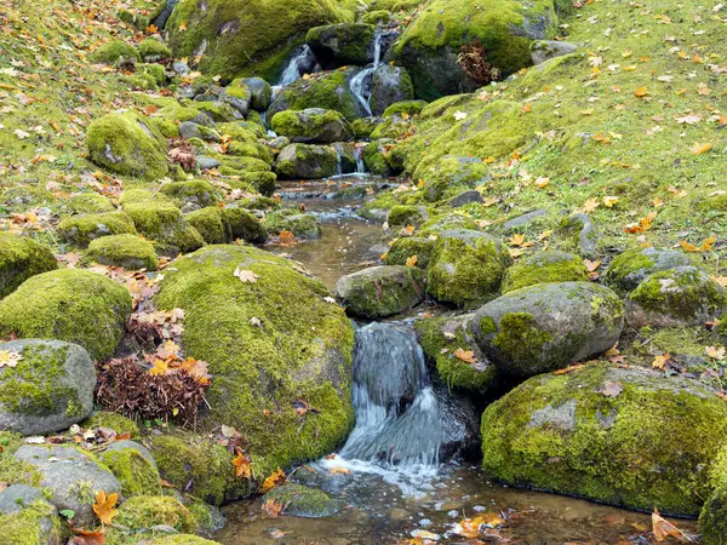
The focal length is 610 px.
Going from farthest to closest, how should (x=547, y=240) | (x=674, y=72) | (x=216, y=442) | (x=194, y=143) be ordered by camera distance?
(x=194, y=143)
(x=674, y=72)
(x=547, y=240)
(x=216, y=442)

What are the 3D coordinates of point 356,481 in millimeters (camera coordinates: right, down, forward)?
(-57, 1776, 5211)

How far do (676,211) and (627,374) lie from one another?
3.02 metres

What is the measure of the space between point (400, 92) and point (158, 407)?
47.5 feet

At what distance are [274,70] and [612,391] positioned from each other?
1775 cm

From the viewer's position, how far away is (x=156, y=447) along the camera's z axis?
4559mm

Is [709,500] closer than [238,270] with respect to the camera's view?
Yes

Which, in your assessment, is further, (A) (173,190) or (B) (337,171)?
(B) (337,171)

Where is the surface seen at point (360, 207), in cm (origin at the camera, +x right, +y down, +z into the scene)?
(-6, -128, 1210)

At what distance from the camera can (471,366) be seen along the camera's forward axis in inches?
237

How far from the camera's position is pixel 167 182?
10516mm

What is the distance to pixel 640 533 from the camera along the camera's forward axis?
168 inches

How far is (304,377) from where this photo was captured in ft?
18.6

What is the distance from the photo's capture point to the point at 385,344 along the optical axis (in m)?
6.46

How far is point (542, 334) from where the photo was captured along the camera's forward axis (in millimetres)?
5371

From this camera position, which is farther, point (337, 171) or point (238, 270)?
point (337, 171)

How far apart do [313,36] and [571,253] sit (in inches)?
595

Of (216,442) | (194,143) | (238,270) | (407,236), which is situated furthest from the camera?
(194,143)

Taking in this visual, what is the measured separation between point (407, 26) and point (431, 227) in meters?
12.7

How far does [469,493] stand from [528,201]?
16.5ft

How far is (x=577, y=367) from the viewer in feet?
17.8

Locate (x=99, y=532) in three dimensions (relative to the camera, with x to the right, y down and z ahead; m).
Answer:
(-1.46, 1.44, 3.39)

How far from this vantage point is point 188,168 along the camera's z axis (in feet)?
39.7
